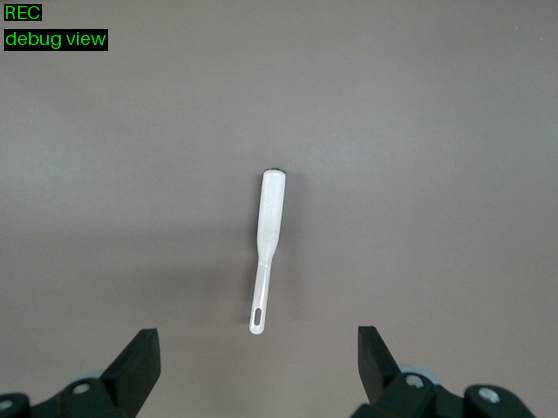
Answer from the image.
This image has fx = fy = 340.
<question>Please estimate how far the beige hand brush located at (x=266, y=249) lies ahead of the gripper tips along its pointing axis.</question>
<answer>41.3 cm.</answer>
